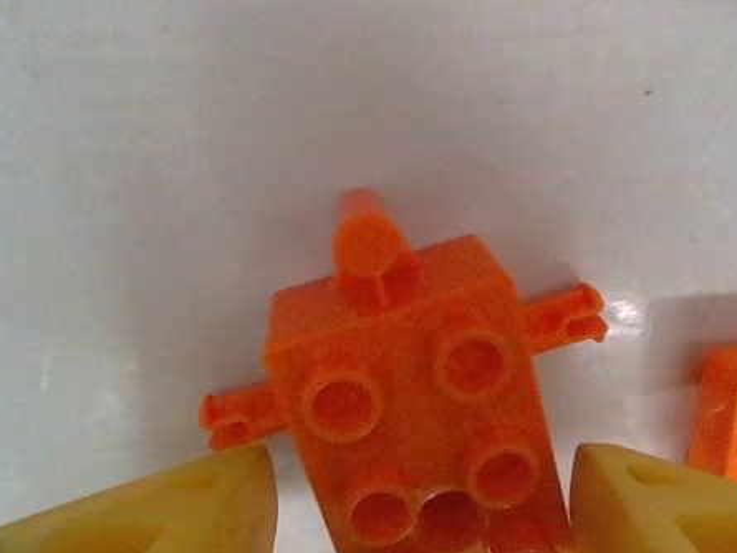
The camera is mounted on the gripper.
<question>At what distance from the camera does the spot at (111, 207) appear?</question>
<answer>approx. 3.5 inches</answer>
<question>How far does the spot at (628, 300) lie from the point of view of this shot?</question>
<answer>approx. 3.9 inches</answer>
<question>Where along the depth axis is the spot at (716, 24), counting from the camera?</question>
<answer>approx. 3.4 inches</answer>
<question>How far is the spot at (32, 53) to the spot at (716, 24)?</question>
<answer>approx. 3.6 inches</answer>
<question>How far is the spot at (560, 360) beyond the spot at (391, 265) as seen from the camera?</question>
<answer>approx. 0.8 inches</answer>
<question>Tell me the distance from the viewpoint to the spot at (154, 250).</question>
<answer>approx. 3.6 inches</answer>
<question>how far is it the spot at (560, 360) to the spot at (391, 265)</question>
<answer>approx. 1.5 inches</answer>
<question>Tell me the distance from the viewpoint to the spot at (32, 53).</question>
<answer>approx. 3.3 inches</answer>
